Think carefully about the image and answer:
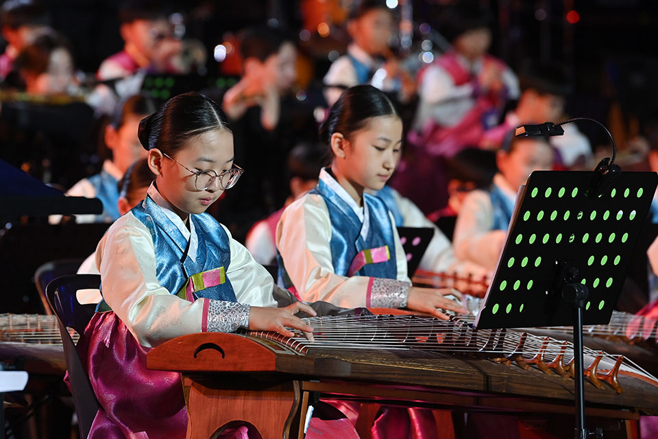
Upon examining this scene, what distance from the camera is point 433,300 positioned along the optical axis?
520 cm

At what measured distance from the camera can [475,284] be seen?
7918mm

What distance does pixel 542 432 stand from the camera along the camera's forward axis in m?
5.08

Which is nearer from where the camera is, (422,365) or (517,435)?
(422,365)

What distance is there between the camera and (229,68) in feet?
49.3

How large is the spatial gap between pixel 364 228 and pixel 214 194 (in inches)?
71.5

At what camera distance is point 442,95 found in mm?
13609

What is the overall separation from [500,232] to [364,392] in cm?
534

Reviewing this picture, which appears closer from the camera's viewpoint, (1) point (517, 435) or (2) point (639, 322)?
(1) point (517, 435)

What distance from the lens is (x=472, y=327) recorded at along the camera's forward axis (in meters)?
4.68

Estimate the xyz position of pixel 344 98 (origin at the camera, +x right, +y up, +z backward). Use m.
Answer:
(0.05, 0.42, -6.41)

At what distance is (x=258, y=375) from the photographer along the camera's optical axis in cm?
386

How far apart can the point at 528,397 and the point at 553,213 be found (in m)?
0.44

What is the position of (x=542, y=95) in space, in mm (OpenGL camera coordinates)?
(1537, 891, -13195)

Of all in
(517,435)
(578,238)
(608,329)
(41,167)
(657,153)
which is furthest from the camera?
(657,153)

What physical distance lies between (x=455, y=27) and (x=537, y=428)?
940 cm

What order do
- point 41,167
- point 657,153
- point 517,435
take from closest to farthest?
point 517,435 → point 41,167 → point 657,153

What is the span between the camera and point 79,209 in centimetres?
446

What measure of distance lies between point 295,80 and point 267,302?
904cm

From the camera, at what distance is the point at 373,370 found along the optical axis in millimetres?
3859

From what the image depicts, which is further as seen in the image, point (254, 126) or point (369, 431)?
point (254, 126)

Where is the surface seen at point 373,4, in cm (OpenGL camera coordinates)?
(32, 155, -1326)

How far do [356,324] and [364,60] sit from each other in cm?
899
